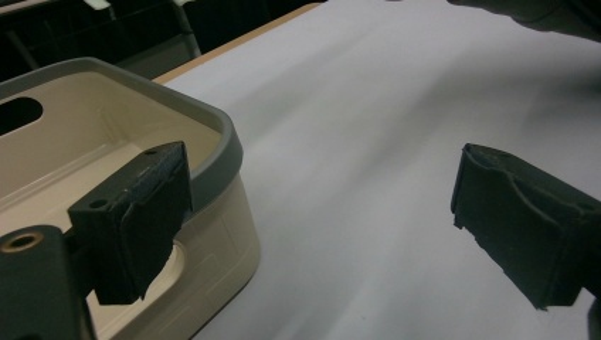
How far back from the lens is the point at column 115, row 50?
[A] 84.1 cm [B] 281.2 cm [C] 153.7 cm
[C] 153.7 cm

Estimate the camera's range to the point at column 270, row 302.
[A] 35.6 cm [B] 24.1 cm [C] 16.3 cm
[C] 16.3 cm

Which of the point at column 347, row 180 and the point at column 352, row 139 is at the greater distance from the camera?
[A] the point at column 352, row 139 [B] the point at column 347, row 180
[A] the point at column 352, row 139

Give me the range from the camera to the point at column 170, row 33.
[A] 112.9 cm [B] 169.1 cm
[B] 169.1 cm

